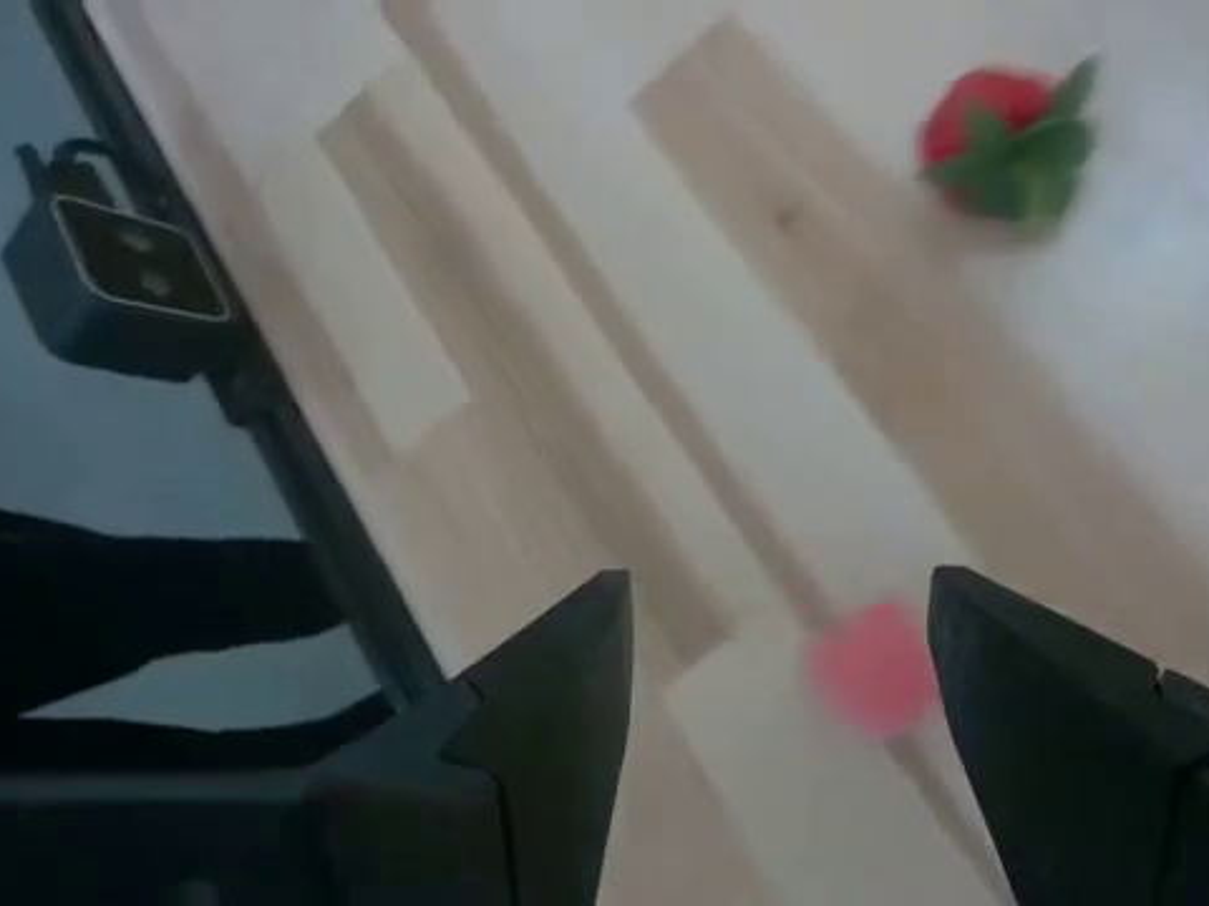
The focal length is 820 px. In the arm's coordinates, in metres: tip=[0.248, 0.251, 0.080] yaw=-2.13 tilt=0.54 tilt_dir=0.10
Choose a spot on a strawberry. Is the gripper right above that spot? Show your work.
Strawberry: at (1008, 134)
Where the gripper would land: (890, 556)
Offset right in the image ≈ 0.030 m
Offset up in the image ≈ 0.090 m
Image right, in the arm's axes = (cos(yaw), sin(yaw)) = (cos(-2.13), sin(-2.13)) = (-0.531, -0.848)
Image up, in the arm's axes = (-sin(yaw), cos(yaw)) = (0.848, -0.531)
Move = offset right · image right + offset up · image up = 0.030 · (-0.531, -0.848) + 0.090 · (0.848, -0.531) = (0.060, -0.073) m
Target = tip + move = (0.248, 0.251) + (0.060, -0.073) = (0.308, 0.178) m
Length of the move = √(0.060² + (-0.073)²) = 0.094 m
Lined up (within 0.02 m)? 0.094 ≥ 0.02, so no
